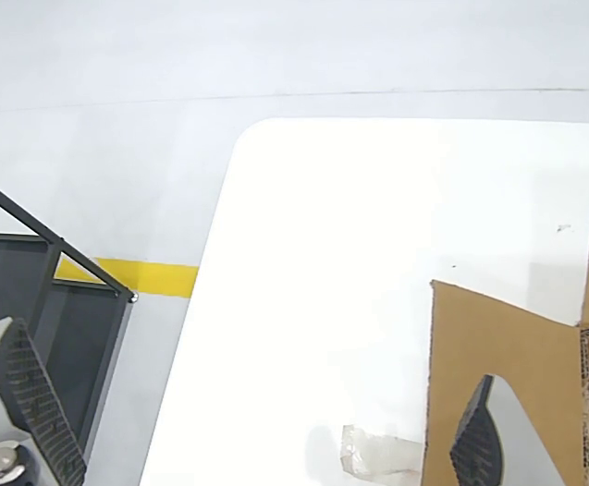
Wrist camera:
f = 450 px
> How much distance separates the camera from the point at x=107, y=402?
Close to 109.8cm.
> Are the camera and the point at x=395, y=268 separated by more than 110cm?
no
> Say which is more distant from the camera: the point at x=276, y=423 or the point at x=128, y=411.
I'd go with the point at x=128, y=411.
> nearer the camera? the point at x=135, y=484 or the point at x=226, y=315
The point at x=226, y=315 is in front.
> So how far is the point at x=107, y=402 from the point at x=135, y=484?
Best guess: 23.8cm.
> need distance the point at x=226, y=315 to the point at x=395, y=268
The distance is about 19.5cm.
> The point at x=128, y=411 from the point at x=276, y=423, distance?
Just about 80.5cm.
> how far away is the point at x=69, y=383 from the camera in this shot
104.7cm.
